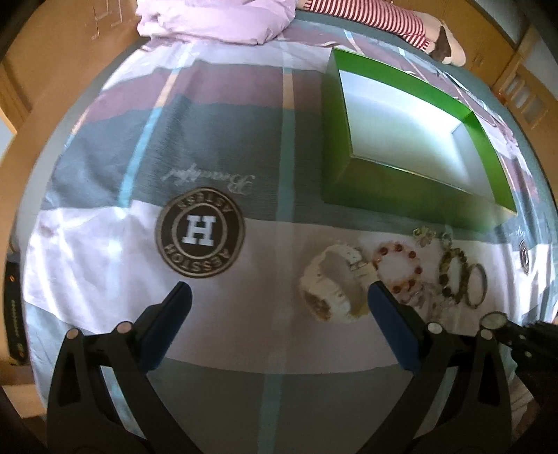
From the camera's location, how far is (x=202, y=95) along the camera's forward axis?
0.241m

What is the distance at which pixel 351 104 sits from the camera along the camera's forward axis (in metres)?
0.259

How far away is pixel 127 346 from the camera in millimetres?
51

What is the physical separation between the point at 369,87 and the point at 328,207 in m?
0.211

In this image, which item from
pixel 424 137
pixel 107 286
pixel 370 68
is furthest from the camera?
pixel 424 137

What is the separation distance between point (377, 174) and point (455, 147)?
0.287m

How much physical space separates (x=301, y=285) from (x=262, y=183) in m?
0.099

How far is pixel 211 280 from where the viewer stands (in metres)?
0.162

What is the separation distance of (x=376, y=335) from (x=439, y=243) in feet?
0.427

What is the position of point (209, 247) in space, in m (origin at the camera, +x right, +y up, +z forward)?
(-0.057, -0.021, 0.172)

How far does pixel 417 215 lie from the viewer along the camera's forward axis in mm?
195

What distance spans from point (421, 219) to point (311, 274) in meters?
0.150

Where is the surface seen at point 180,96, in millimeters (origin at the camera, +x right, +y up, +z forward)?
(-133, 170, 234)

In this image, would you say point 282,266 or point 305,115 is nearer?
point 282,266

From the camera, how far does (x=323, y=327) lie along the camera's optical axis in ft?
0.516

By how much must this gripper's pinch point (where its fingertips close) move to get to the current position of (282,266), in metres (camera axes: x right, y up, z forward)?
(0.003, -0.001, 0.043)

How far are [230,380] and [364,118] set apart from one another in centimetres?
32.8

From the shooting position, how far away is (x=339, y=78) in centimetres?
17.2

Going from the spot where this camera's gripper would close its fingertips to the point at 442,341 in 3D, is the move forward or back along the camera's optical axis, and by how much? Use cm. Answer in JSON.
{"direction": "back", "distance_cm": 7.8}

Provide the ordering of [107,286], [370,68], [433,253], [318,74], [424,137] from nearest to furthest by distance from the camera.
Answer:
1. [107,286]
2. [433,253]
3. [370,68]
4. [424,137]
5. [318,74]

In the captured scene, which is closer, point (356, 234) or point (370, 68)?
point (356, 234)

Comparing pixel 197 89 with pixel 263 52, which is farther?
pixel 263 52

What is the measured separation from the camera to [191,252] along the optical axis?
0.554 ft

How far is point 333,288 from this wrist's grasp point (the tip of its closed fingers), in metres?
0.039

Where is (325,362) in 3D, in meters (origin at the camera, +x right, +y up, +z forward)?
(0.039, -0.115, 0.146)

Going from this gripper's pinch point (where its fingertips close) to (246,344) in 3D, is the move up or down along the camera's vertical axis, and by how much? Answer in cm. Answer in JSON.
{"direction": "down", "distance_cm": 6.1}

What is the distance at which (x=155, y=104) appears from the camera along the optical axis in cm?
23.2
